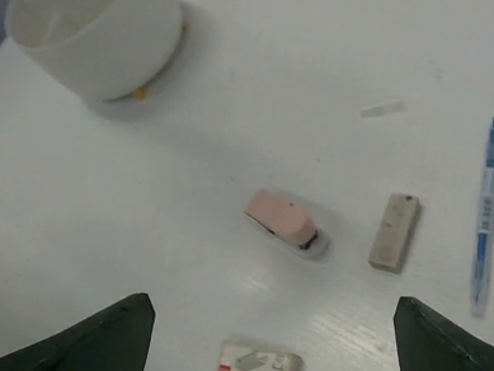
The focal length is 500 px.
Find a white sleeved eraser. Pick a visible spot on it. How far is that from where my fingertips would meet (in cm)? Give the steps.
Where the fingertips would meet: at (270, 308), depth ≈ 14.9 cm
White sleeved eraser: at (387, 254), depth ≈ 33.7 cm
Forward = object depth - fingertip depth = 33.7 - 14.9 = 18.8 cm
Right of the fingertips ≈ 7.2 cm
Down from the fingertips ≈ -1.2 cm
Distance = √(forward² + right² + down²) = √(18.8² + 7.2² + (-1.2)²) = 20.2 cm
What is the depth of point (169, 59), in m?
0.507
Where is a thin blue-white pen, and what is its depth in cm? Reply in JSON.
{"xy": [480, 272], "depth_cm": 31.9}
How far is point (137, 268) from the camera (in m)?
0.420
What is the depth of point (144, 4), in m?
0.435
